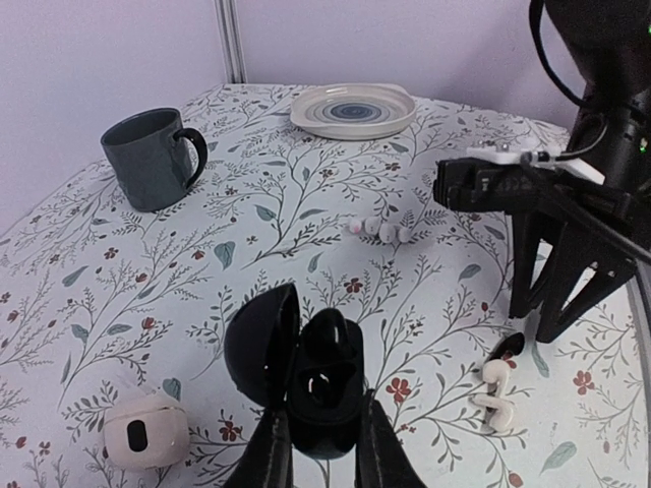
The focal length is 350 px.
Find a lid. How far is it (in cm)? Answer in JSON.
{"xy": [260, 340], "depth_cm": 8.5}
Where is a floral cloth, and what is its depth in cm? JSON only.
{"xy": [120, 297], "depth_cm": 25.7}
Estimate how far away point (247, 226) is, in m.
0.317
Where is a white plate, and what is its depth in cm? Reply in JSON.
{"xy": [358, 111], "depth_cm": 48.8}
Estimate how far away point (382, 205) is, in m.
0.328
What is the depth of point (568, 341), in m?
0.200
